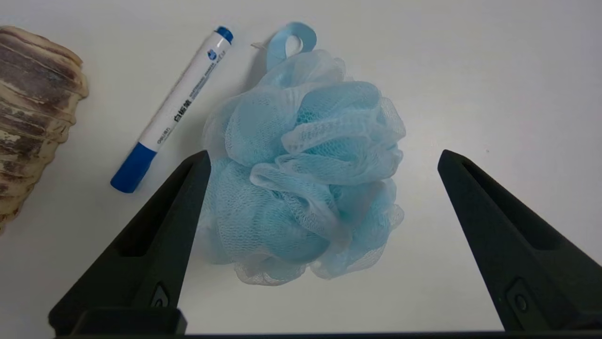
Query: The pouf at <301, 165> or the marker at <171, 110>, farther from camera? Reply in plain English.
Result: Looks like the marker.
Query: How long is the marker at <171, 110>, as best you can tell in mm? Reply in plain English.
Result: Best guess, 155 millimetres.
